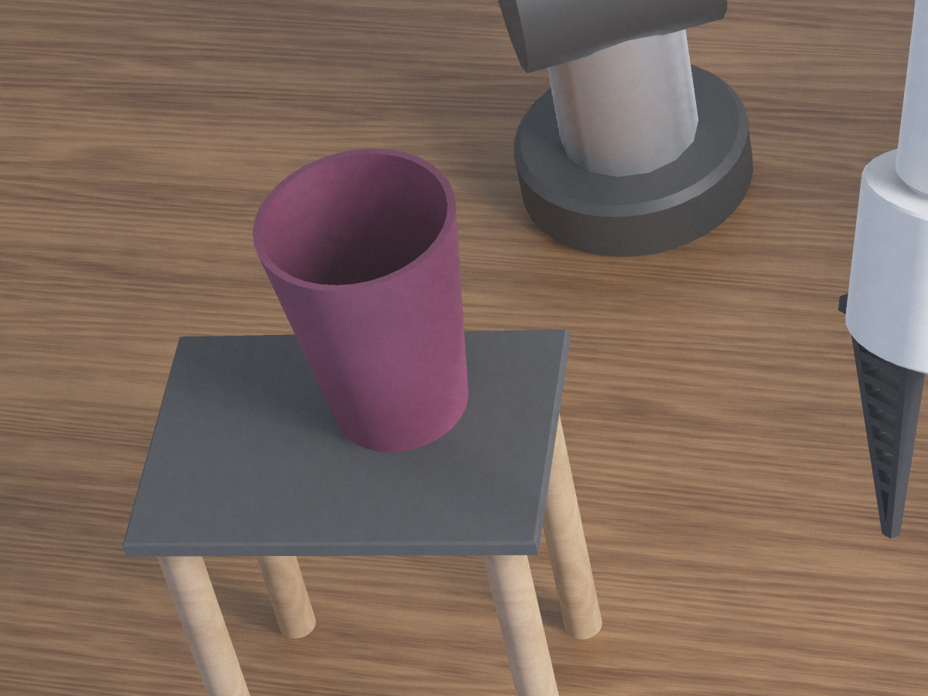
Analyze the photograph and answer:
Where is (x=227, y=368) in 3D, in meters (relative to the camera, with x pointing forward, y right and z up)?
(1.217, -0.096, -0.008)

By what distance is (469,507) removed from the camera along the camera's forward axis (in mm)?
1142

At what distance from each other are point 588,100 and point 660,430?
0.546 ft

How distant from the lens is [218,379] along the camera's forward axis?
1213 mm

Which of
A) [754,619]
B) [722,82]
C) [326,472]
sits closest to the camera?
[326,472]

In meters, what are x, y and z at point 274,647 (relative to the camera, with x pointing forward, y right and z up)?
(1.339, -0.084, -0.134)

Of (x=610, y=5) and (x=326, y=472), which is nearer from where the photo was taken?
(x=326, y=472)

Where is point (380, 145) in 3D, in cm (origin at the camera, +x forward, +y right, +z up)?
(156.7, -4.3, 10.6)

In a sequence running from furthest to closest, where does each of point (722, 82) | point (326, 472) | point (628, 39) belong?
point (722, 82) > point (628, 39) > point (326, 472)

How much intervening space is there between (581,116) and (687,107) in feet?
0.177

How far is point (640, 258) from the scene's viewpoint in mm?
1476

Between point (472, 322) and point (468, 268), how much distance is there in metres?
0.039

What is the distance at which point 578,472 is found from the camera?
1384 millimetres

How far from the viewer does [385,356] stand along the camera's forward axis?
1.121 m

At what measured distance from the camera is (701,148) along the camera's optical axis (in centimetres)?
147.3

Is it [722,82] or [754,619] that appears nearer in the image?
[754,619]

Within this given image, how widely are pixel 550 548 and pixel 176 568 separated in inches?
7.21

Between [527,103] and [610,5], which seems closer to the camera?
[610,5]

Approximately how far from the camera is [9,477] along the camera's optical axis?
1441mm

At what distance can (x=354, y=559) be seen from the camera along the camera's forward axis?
1.368 metres

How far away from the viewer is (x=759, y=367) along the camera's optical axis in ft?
4.630

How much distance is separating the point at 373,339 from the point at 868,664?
0.979ft

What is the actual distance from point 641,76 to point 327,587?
0.287m
